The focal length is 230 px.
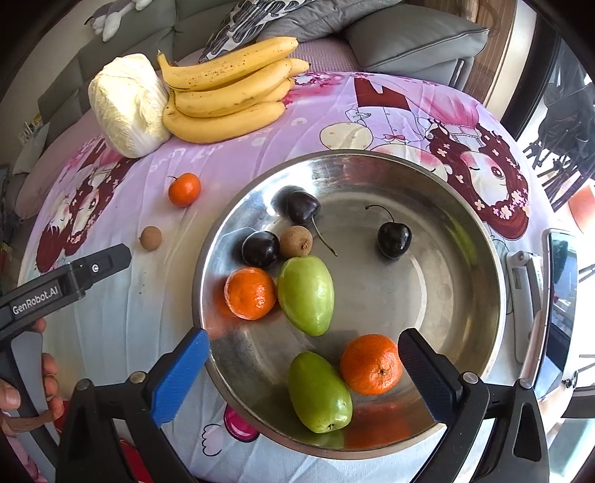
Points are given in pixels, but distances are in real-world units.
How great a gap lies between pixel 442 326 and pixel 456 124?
0.29 metres

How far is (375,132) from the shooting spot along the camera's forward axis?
224 mm

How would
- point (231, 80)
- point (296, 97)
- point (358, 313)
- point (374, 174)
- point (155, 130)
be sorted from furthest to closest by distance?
point (296, 97), point (155, 130), point (231, 80), point (374, 174), point (358, 313)

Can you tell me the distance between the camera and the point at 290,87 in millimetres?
272

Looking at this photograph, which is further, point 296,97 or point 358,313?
point 296,97

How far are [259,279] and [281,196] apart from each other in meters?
0.08

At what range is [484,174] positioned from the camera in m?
0.19

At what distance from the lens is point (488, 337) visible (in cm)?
11.6

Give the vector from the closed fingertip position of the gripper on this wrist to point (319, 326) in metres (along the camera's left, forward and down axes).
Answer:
(-0.010, 0.010, 0.004)

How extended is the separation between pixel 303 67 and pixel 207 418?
1.389ft

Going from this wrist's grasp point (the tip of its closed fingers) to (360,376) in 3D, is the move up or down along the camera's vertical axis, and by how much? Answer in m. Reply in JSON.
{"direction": "down", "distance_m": 0.030}

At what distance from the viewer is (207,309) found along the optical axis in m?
0.15

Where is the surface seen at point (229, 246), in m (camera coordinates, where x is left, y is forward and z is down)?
(0.056, 0.172, -0.012)

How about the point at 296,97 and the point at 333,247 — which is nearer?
the point at 333,247

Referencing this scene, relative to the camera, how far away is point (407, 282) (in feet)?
0.55

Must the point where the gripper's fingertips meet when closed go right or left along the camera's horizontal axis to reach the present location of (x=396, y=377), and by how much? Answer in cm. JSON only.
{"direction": "right", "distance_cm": 5.6}

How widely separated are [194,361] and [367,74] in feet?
1.56

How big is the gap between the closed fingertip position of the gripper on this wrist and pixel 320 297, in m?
0.02

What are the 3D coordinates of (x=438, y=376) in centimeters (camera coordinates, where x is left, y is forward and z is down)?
(-5.0, 6.5, 4.1)

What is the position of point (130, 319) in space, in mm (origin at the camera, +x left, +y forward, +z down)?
(167, 171, 56)

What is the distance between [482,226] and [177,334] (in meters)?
0.27

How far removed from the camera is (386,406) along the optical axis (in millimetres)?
130

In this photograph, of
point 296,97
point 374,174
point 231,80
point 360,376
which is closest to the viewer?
point 360,376

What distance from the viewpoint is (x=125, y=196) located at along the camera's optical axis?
234 mm

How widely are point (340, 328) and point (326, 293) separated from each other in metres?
0.04

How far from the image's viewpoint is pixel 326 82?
0.29 m
